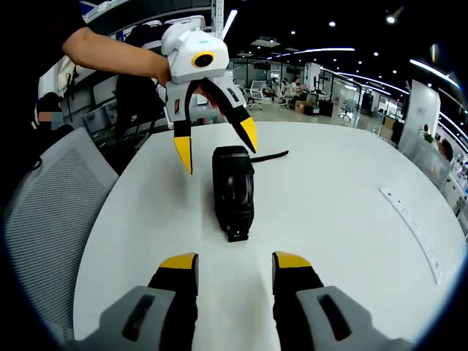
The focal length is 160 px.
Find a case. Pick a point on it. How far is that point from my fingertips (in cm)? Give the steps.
Where the fingertips would meet: pixel (241, 251), depth ≈ 12.5 cm
Case: pixel (233, 183), depth ≈ 15.8 cm
Forward = object depth - fingertip depth = 15.8 - 12.5 = 3.3 cm
Right of the fingertips ≈ -0.7 cm
Down from the fingertips ≈ -6.0 cm
Straight-line distance = √(forward² + right² + down²) = √(3.3² + (-0.7)² + (-6.0)²) = 6.9 cm
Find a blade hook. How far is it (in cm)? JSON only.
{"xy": [237, 235], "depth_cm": 16.9}
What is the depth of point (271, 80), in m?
4.818
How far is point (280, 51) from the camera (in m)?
4.139
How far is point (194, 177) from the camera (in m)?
0.274
